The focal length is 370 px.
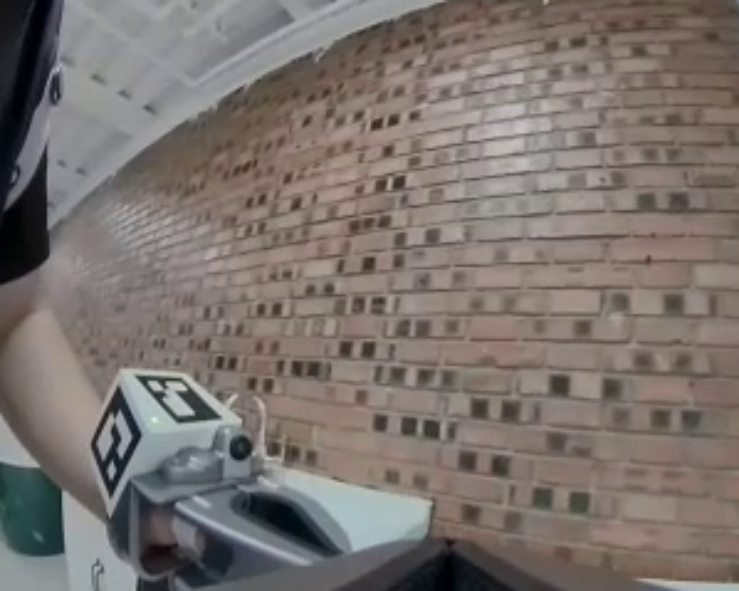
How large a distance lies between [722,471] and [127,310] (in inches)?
96.86

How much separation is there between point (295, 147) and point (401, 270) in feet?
2.493

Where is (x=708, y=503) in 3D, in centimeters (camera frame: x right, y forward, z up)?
(62.5, 44.8, -37.8)

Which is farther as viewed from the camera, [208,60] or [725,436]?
[208,60]

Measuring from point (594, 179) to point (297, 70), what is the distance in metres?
1.413

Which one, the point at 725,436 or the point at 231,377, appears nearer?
the point at 725,436

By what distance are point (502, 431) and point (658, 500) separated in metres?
0.352

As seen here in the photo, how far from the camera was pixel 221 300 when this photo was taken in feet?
4.621

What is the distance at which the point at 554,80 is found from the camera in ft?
2.939

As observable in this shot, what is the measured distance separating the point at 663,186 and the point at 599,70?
407 mm

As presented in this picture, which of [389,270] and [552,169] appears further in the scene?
[389,270]

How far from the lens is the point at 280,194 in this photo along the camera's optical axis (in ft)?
4.519

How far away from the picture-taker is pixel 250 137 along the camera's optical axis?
164.7cm

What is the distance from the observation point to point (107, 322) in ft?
6.788

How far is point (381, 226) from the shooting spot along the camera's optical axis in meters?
1.062

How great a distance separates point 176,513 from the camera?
16.2 cm

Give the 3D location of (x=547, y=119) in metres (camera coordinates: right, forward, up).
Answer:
(0.437, 0.872, 0.472)

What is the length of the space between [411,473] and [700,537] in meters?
0.644

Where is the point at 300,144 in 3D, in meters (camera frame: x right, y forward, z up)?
(-0.267, 1.407, 0.563)

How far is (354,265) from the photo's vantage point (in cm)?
107.5

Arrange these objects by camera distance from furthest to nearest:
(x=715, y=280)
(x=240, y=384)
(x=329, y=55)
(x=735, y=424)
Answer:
(x=329, y=55)
(x=240, y=384)
(x=715, y=280)
(x=735, y=424)

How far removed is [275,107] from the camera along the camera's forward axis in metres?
1.613

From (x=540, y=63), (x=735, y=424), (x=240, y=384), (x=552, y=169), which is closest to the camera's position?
(x=735, y=424)
